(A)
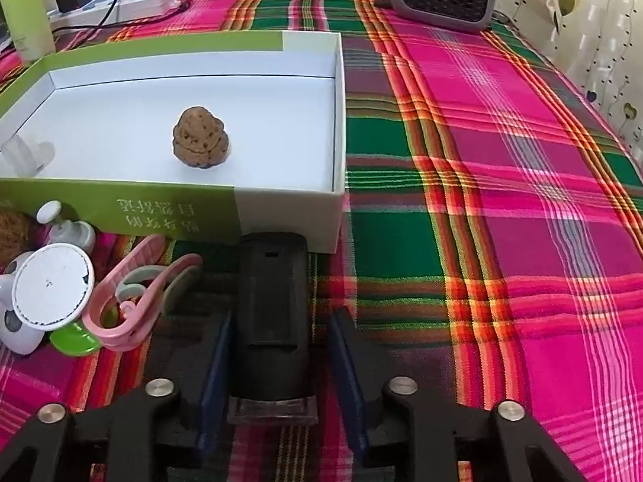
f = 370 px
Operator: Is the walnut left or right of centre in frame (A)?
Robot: left
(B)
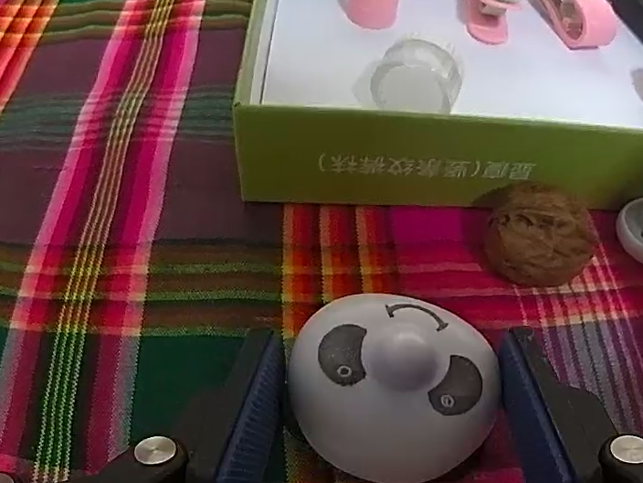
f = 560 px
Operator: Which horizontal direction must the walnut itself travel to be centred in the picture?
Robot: left
